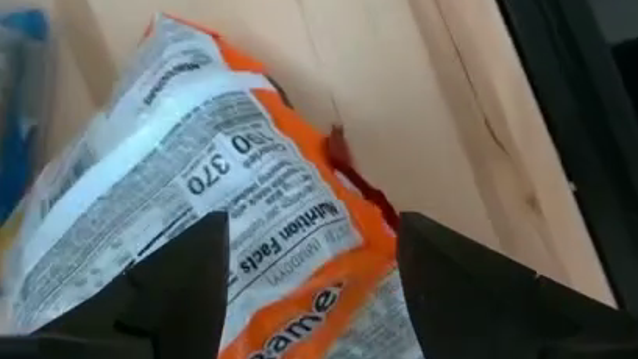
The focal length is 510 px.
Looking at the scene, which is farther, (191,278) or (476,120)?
(476,120)

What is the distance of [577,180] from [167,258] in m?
0.13

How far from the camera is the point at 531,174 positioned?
0.533 ft

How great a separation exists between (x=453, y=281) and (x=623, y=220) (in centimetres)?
10.2

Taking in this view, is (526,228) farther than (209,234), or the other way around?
(526,228)

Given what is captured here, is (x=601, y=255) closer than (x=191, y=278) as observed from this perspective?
No

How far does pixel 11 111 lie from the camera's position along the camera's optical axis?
169mm

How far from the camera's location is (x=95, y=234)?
5.52 inches

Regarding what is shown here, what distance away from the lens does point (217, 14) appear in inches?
6.74

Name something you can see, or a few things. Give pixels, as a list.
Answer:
- orange packet (237, 223)

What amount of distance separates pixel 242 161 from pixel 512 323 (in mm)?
81

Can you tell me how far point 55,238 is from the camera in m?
0.14

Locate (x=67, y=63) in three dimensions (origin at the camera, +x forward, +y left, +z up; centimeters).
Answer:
(18.5, 9.8, 4.5)

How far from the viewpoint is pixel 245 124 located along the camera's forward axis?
0.13 m

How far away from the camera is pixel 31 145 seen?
0.18 m

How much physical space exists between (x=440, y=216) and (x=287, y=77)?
0.224 feet

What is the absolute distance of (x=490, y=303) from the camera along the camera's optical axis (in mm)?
73

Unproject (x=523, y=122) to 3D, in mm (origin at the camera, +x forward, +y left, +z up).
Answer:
(160, -62, 18)
